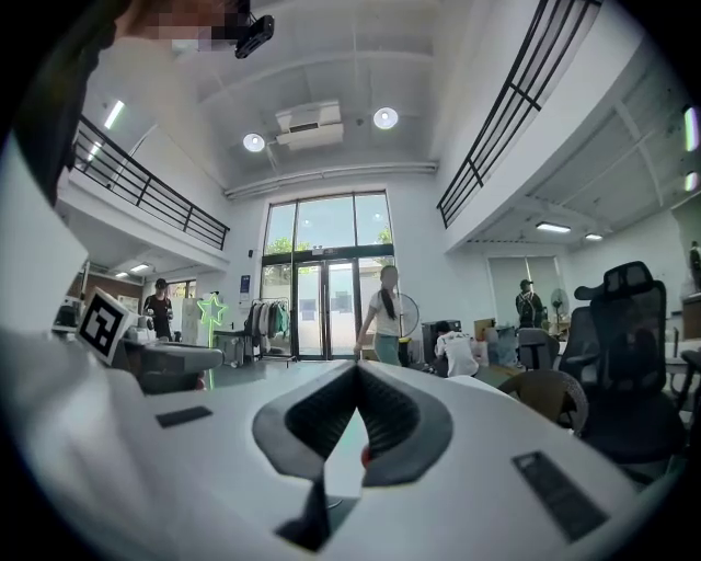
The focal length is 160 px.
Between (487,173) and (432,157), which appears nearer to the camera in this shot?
(487,173)

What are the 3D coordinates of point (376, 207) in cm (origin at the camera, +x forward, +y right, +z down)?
(456.5, 67.1, -196.7)

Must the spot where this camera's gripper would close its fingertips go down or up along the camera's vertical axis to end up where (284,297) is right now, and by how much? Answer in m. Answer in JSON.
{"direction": "down", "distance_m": 0.527}

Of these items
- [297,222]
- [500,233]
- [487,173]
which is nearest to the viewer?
[487,173]

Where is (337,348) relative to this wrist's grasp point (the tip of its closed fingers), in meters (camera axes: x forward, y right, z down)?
(3.637, -0.357, 1.714)

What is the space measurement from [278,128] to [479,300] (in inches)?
270.15

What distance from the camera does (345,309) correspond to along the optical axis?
12.897 ft

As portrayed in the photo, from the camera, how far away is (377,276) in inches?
160.20

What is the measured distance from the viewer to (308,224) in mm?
4568

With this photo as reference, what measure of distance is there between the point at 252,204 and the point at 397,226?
445.0cm

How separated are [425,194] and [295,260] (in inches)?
159.94

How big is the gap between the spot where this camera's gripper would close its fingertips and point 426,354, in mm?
3334

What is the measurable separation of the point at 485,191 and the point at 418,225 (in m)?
2.01

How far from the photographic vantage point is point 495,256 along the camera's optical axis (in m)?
3.62

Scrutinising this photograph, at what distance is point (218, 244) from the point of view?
403.8 cm

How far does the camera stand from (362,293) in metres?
4.00

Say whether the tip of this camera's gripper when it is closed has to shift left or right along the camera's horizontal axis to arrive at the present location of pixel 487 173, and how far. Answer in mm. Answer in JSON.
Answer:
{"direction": "right", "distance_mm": 2365}

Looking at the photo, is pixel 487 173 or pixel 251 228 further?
pixel 251 228

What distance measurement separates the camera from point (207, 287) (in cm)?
402.3

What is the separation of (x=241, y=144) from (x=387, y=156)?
4.43 meters

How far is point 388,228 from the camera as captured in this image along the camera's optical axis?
436.5cm

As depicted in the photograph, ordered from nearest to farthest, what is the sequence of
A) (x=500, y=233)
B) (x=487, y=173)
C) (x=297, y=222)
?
(x=487, y=173), (x=500, y=233), (x=297, y=222)

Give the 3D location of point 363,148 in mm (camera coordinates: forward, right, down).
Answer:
(4426, 312, -3984)

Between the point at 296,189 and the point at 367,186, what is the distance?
212.7cm

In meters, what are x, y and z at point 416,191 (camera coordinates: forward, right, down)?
(4.242, 1.816, -2.403)

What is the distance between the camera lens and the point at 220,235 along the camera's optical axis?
4.11 m
